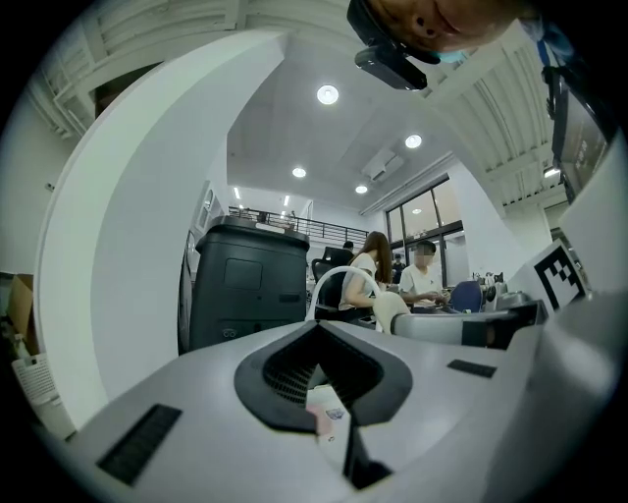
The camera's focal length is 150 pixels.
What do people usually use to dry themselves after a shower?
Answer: A towel.
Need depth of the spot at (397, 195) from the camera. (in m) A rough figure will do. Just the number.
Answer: 4.6
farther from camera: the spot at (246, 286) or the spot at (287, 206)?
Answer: spot at (287, 206)
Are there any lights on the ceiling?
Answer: Yes, several.
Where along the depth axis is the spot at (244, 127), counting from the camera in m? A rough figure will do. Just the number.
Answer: 3.3
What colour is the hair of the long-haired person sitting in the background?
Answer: The person's long hair is brown.
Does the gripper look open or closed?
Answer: It's hard to tell.
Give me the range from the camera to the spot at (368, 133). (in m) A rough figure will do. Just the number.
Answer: 3.3
